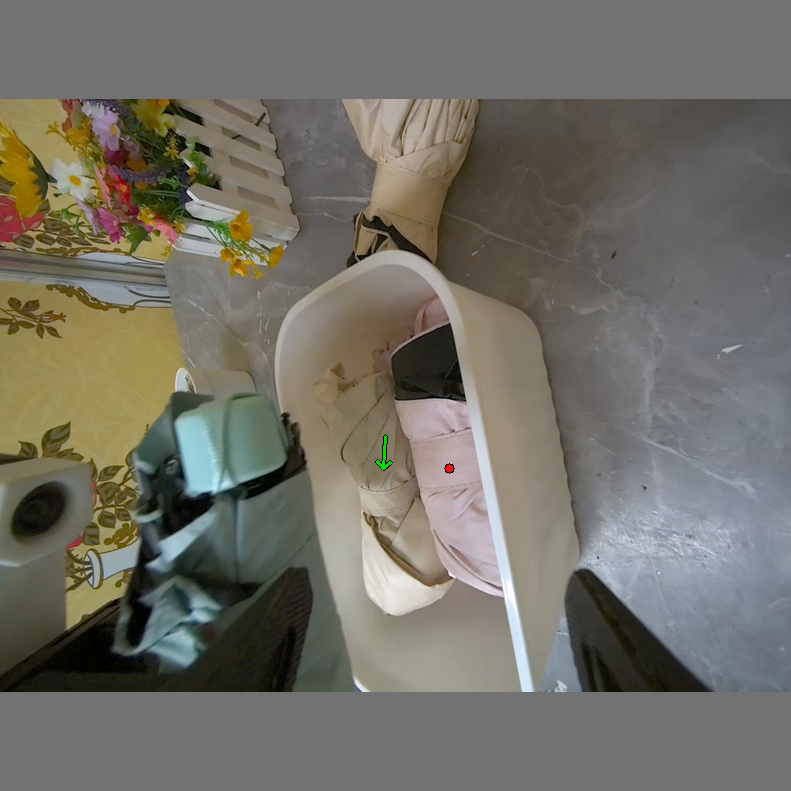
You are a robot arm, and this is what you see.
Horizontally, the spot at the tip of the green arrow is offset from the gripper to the left.
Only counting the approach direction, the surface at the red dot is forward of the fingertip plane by nine centimetres.
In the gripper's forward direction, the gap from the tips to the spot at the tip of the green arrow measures twelve centimetres.
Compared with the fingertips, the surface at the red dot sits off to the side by one centimetre to the right.
